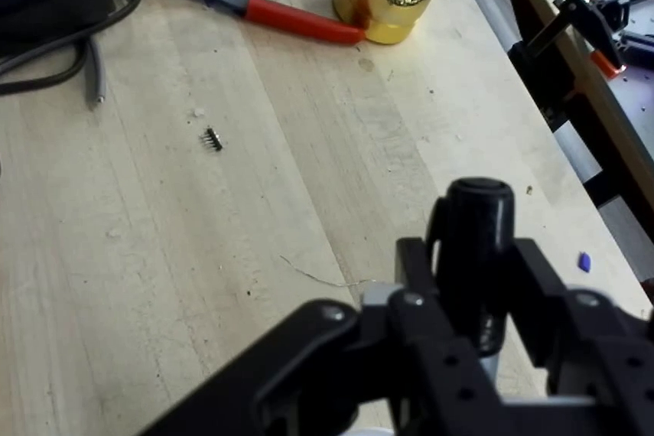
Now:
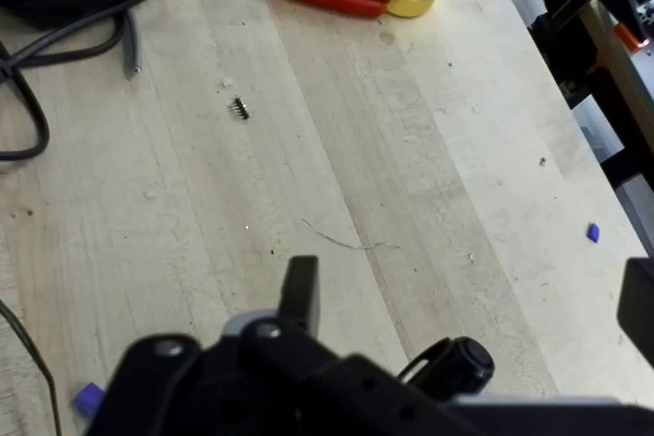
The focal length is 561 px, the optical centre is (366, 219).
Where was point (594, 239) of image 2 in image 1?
[585, 269]
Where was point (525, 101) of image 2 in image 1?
[508, 128]
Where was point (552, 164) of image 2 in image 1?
[539, 192]
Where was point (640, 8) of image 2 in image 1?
[615, 35]
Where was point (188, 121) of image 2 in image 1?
[156, 153]
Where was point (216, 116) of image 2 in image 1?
[187, 148]
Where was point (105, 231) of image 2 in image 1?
[63, 275]
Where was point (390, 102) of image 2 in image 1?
[371, 130]
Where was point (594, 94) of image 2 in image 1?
[572, 120]
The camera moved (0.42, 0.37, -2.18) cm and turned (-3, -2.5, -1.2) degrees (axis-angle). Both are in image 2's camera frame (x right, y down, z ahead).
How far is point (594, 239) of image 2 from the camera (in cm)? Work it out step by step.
Match in image 1: (585, 269)
Lens distortion: small
Without the rotation = (585, 269) rotated by (3, 2.5, 1.2) degrees = (612, 245)
Shift in x = 612 - 594 = 18 px
Pixels from centre = 612 - 366 = 246 px
Depth = (focal length * move right - pixels from centre * move ahead) / shift = (561 * 0.42 - 246 * (-2.18)) / 18 = (235.62 - (-536.28)) / 18 = 771.9 / 18 = 42.9 cm
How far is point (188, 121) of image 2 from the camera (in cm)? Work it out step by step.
Match in image 1: (156, 153)
Lens distortion: small
Without the rotation = (156, 153) rotated by (3, 2.5, 1.2) degrees = (184, 120)
Shift in x = 184 - 188 = -4 px, too small to triangulate
Depth: about 34.3 cm
